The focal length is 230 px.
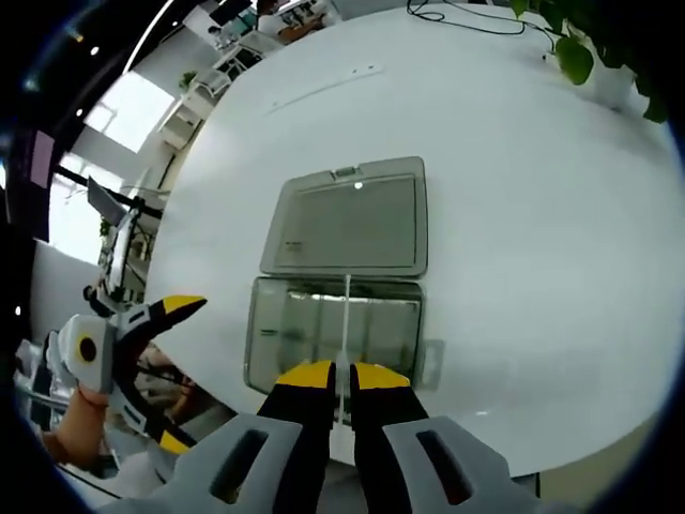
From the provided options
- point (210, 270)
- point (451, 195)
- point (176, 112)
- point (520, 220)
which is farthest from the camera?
point (176, 112)

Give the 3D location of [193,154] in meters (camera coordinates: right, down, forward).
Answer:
(-0.519, -0.373, 0.593)

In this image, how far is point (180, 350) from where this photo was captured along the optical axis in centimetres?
34.2

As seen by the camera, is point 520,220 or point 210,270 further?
point 210,270

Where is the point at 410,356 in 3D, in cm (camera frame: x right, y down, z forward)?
(5.7, 7.9, 17.6)

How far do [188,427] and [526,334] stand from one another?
411 millimetres

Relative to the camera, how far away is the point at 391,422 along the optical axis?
0.061m

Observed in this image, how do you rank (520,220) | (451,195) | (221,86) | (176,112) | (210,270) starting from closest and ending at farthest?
(520,220) < (451,195) < (210,270) < (221,86) < (176,112)

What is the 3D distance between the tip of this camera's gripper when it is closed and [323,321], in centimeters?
9.8

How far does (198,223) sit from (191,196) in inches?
5.58

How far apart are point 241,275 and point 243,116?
0.467m

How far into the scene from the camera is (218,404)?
0.262m

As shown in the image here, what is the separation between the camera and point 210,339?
0.300 m

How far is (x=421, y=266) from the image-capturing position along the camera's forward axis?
161 millimetres

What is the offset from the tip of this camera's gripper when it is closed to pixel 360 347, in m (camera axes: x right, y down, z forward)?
(0.011, 0.016, 0.072)

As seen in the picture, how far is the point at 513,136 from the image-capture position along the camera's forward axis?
0.174 metres

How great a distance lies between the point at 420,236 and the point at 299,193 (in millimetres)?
148

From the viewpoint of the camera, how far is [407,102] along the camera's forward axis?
25.0 cm

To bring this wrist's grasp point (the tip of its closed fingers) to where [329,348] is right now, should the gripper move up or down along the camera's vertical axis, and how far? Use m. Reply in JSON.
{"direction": "down", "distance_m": 0.022}

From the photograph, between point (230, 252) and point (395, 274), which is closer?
point (395, 274)

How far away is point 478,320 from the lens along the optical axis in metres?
0.160

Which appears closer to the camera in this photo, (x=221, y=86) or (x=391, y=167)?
(x=391, y=167)

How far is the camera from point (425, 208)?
0.175 meters

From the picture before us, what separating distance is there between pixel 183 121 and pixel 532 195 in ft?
16.494

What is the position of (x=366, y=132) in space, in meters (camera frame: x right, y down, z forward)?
(0.030, -0.172, 0.263)

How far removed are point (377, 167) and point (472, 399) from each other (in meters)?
0.231

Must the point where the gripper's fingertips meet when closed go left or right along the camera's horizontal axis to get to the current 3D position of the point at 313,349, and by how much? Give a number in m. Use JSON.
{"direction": "left", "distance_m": 0.035}
